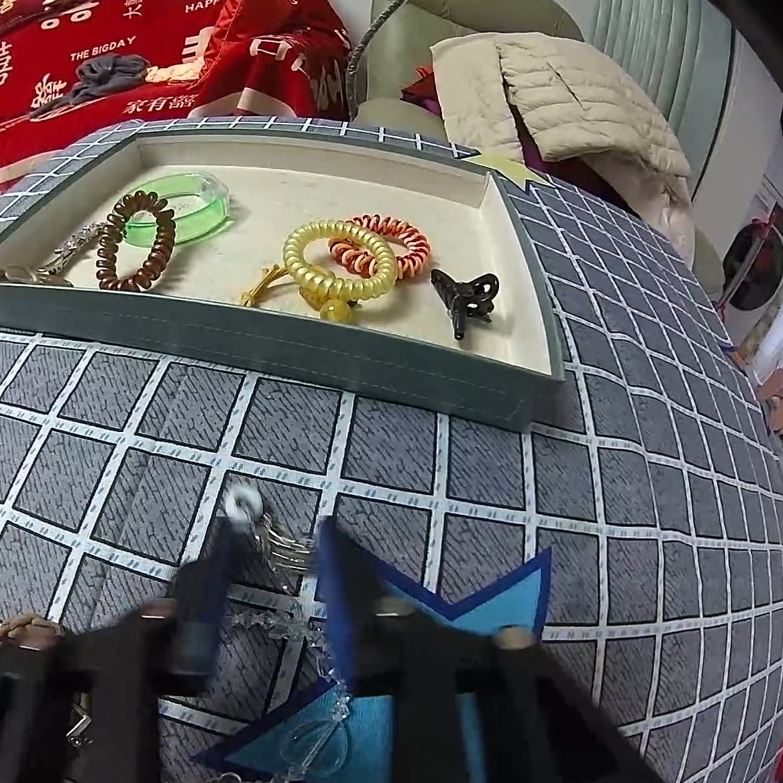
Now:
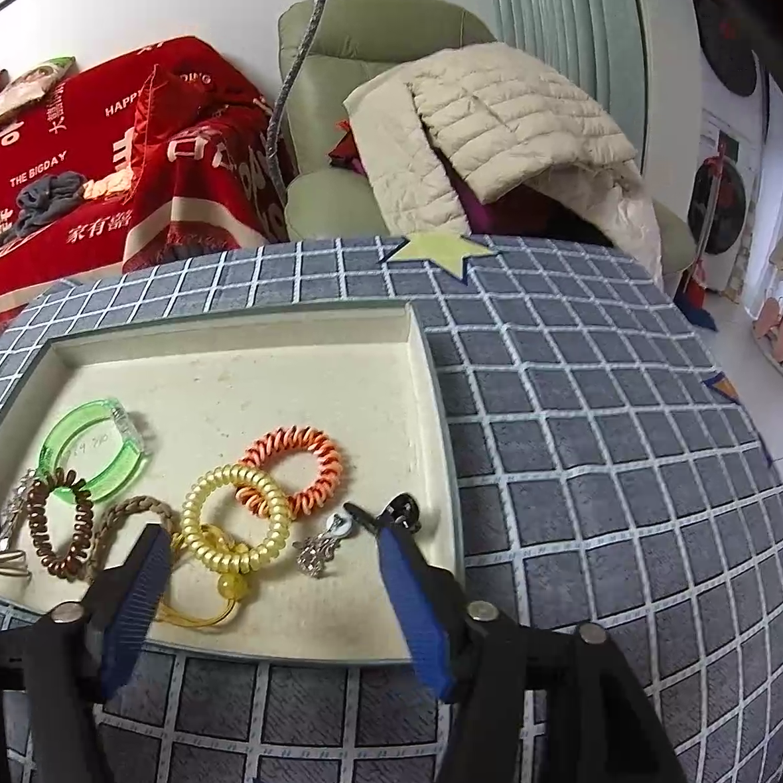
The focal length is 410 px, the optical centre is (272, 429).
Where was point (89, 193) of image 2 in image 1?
[151, 77]
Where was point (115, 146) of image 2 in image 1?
[187, 41]
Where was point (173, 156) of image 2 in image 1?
[255, 52]
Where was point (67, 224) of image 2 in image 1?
[125, 98]
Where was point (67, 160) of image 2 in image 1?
[134, 44]
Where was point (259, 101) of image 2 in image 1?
[340, 33]
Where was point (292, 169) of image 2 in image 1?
[362, 96]
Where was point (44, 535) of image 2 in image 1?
[109, 261]
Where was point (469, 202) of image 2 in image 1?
[531, 155]
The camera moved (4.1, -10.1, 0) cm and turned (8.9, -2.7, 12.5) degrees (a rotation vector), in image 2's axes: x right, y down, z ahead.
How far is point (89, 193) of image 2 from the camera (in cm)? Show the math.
In image 1: (151, 77)
Lens distortion: too large to triangulate
Depth by eye ≈ 112.8 cm
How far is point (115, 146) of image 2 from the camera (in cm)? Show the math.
In image 1: (187, 41)
Lens distortion: too large to triangulate
Depth by eye ≈ 115.0 cm
